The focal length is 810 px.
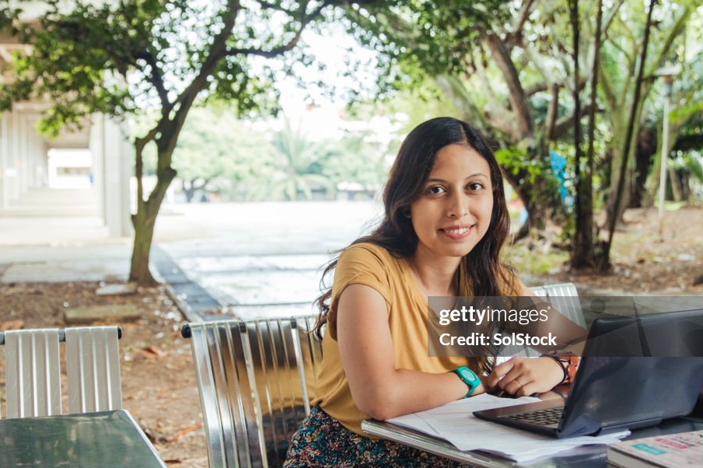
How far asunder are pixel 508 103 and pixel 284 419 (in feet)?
35.7

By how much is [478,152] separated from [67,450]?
51.5 inches

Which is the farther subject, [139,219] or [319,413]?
[139,219]

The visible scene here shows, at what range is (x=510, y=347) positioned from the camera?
2.59 meters

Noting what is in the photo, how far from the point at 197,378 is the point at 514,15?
9.94 metres

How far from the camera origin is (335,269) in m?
2.25

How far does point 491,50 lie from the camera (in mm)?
11376

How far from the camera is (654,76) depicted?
10.5m

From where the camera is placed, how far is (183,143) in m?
44.3

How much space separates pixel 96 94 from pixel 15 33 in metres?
2.48

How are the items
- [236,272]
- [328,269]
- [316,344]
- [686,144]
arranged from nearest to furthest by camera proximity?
[328,269], [316,344], [236,272], [686,144]

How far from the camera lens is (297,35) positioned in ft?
29.2

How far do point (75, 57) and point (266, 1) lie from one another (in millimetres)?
2212

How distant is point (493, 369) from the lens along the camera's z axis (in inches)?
82.7

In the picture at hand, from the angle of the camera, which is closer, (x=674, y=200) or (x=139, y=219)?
(x=139, y=219)

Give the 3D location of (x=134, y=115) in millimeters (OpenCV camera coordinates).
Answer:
(-2625, -1437, 9830)

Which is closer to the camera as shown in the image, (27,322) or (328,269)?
(328,269)

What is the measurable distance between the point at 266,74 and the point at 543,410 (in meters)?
8.48

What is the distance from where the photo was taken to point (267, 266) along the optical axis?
12.2 meters

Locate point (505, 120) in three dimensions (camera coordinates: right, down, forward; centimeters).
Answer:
(233, -170, 1223)

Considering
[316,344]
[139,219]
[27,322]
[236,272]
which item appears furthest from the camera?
[236,272]

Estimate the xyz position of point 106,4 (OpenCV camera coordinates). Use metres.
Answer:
(-2.67, -2.51, 8.86)

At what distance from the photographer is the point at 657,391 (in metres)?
1.66
